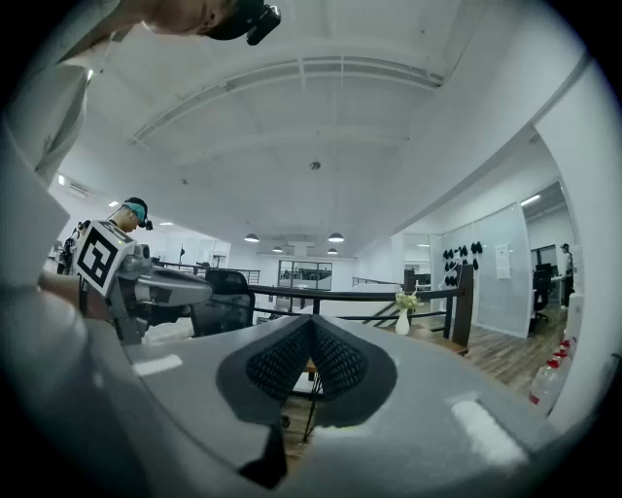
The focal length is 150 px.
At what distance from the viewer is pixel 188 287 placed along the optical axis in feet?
0.488

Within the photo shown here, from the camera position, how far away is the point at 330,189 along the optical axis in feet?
12.505

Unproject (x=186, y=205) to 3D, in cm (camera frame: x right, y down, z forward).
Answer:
(-417.0, -127.8, 384.0)

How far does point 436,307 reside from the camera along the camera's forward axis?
3103 millimetres

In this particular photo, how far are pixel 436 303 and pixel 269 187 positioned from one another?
563.1 centimetres

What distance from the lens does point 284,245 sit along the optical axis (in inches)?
284.69

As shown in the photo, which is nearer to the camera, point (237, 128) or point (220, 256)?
point (237, 128)

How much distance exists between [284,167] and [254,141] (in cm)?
89.5

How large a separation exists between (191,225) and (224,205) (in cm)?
129.7

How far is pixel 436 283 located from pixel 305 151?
15.677 ft

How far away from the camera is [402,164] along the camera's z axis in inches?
91.61

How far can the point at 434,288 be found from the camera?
3.329 m

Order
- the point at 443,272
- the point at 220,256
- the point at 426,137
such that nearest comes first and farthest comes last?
the point at 426,137 → the point at 443,272 → the point at 220,256

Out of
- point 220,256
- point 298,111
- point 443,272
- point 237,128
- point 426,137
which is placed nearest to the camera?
point 426,137

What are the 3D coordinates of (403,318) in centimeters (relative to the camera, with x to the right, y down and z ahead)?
(67.1, 54.7, 91.1)

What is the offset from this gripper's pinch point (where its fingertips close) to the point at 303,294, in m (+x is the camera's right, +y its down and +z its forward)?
(-0.075, 0.392, 1.161)

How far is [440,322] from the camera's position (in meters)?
2.680

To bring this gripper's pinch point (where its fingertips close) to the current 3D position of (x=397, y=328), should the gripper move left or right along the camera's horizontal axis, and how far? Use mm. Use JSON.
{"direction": "right", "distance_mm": 642}

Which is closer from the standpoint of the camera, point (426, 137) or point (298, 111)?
point (426, 137)

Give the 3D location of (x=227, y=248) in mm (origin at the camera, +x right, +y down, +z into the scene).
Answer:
(-3897, 181, 6154)

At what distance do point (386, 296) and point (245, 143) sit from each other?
345.4 centimetres

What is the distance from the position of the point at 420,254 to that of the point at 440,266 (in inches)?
27.98

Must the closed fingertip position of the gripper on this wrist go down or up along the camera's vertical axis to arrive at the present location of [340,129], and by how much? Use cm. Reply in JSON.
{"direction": "up", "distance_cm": 207.7}

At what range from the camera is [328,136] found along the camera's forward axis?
232.5cm

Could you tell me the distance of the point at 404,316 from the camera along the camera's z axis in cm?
91.1

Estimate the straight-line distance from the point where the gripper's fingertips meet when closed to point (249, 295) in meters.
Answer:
1.174

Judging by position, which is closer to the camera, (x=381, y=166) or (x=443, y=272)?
(x=381, y=166)
